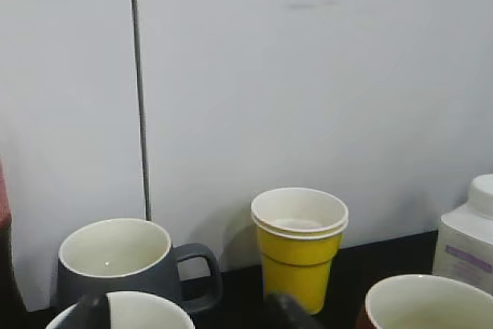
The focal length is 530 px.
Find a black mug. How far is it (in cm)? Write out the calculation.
Location: (111, 256)
Edges: (58, 262), (218, 268)
Apparent size = sqrt((218 - 58)^2 + (268 - 262)^2) = 160 px
Physical size: about 11.8 cm
Depth = focal length * physical size / apparent size = 530 * 11.8 / 160 = 39.1 cm
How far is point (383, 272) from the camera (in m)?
0.458
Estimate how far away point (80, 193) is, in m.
0.413
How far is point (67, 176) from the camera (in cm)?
40.4
